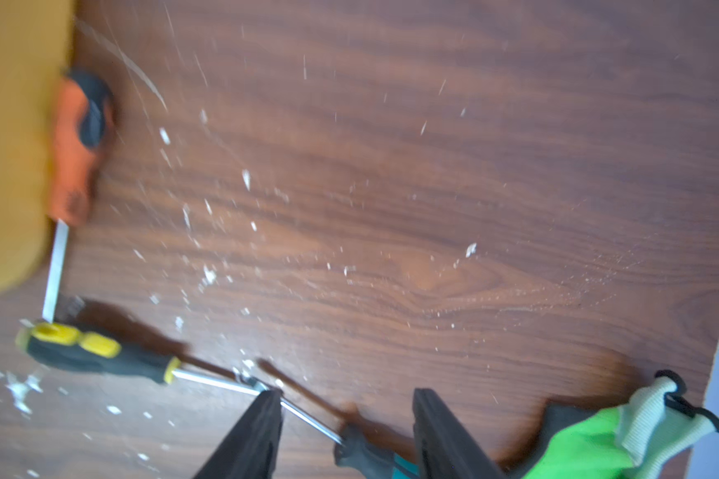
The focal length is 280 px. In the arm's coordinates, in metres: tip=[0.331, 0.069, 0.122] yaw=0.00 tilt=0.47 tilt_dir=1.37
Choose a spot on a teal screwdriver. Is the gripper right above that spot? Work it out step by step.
Teal screwdriver: at (82, 349)
Spot straight below the gripper: (322, 321)
Gap right in the picture ≈ -0.148 m
Gap up in the picture ≈ -0.009 m
Picture right, in the arm's axes = (cos(yaw), sin(yaw)) = (cos(0.00), sin(0.00)) = (1.000, 0.000)
Picture up, in the arm's axes = (-sin(yaw), cos(yaw)) = (0.000, 1.000)
Move = gap right * picture right + gap up * picture up = -0.148 * (1.000, 0.000) + (-0.009) * (0.000, 1.000) = (-0.148, -0.009) m
Goal = tip + move = (0.331, 0.069) + (-0.148, -0.009) = (0.183, 0.060) m
Distance to move = sqrt((-0.148)^2 + (-0.009)^2) = 0.148 m
Lined up (within 0.02 m)? 0.148 >= 0.02, so no
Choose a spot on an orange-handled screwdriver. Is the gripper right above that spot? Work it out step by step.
Orange-handled screwdriver: at (82, 126)
Spot straight below the gripper: (322, 321)
Gap right in the picture ≈ -0.143 m
Gap up in the picture ≈ 0.116 m
Picture right, in the arm's axes = (cos(yaw), sin(yaw)) = (cos(0.00), sin(0.00)) = (1.000, 0.000)
Picture up, in the arm's axes = (-sin(yaw), cos(yaw)) = (0.000, 1.000)
Move = gap right * picture right + gap up * picture up = -0.143 * (1.000, 0.000) + 0.116 * (0.000, 1.000) = (-0.143, 0.116) m
Goal = tip + move = (0.331, 0.069) + (-0.143, 0.116) = (0.188, 0.185) m
Distance to move = sqrt((-0.143)^2 + 0.116^2) = 0.184 m
Lined up (within 0.02 m)? 0.184 >= 0.02, so no
